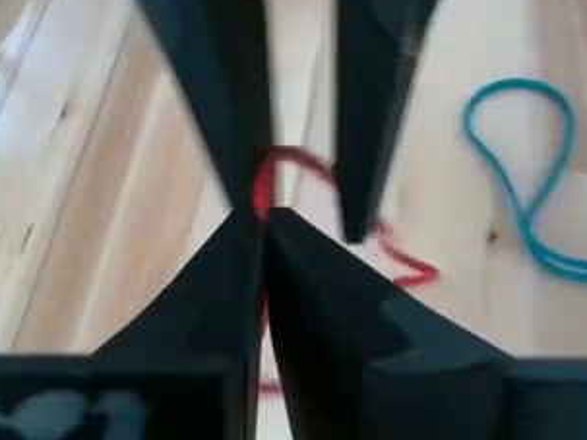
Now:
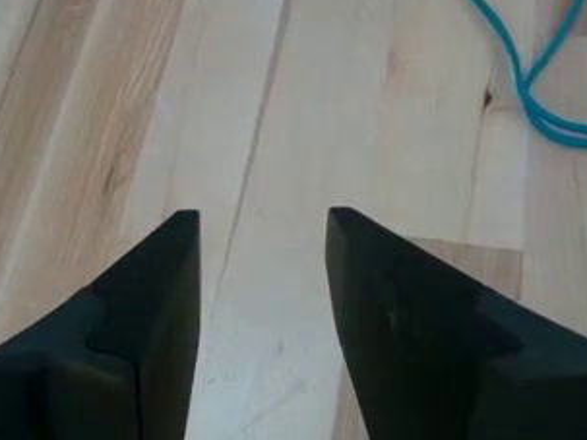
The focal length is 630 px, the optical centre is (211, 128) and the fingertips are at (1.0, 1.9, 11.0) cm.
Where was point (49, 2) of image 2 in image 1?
[92, 152]
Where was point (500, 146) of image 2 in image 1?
[507, 283]
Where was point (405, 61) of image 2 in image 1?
[412, 201]
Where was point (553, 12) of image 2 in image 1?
[546, 151]
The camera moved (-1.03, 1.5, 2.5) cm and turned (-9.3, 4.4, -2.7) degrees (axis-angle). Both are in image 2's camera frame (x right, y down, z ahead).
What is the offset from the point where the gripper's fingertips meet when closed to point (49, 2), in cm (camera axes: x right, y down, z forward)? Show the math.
Match in image 1: (92, 152)
Lens distortion: small
Corrected for the turn = (92, 152) rotated by (9.3, -4.4, 2.7) degrees = (41, 42)
Parallax in y = 42 - 2 = 40 px
Pixels from centre = 42 - 128 = -86 px
Depth = (focal length * move down - pixels from centre * move ahead) / parallax = (630 * 1.5 - (-86) * 2.5) / 40 = (945 - (-215)) / 40 = 1160 / 40 = 29.0 cm
Right of the camera = (x - centre x) * depth / focal length = (49 - 211) * 29.0 / 630 = -7.5 cm
Down from the camera = (y - centre y) * depth / focal length = (2 - 128) * 29.0 / 630 = -5.8 cm
Offset = (right, down, depth) - fingertips = (-7.5, -5.8, 29.0) - (1.0, 1.9, 11.0) = (-8.5, -7.7, 18.0) cm
Would closing now pinch that exact spot? no
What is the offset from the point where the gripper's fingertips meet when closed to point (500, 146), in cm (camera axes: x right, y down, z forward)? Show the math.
Match in image 1: (507, 283)
Lens distortion: small
Corrected for the turn = (507, 283) rotated by (9.3, -4.4, 2.7) degrees = (438, 186)
Parallax in x = 438 - 500 = -62 px
Pixels from centre = 438 - 211 = 227 px
Depth = (focal length * move right - pixels from centre * move ahead) / parallax = (630 * (-1.03) - 227 * 2.5) / (-62) = (-648.9 - 567.5) / (-62) = -1216.4 / (-62) = 19.6 cm
Right of the camera = (x - centre x) * depth / focal length = (500 - 211) * 19.6 / 630 = 9.0 cm
Down from the camera = (y - centre y) * depth / focal length = (146 - 128) * 19.6 / 630 = 0.6 cm
Offset = (right, down, depth) - fingertips = (9.0, 0.6, 19.6) - (1.0, 1.9, 11.0) = (8.0, -1.3, 8.6) cm
Would closing now pinch that exact spot? no
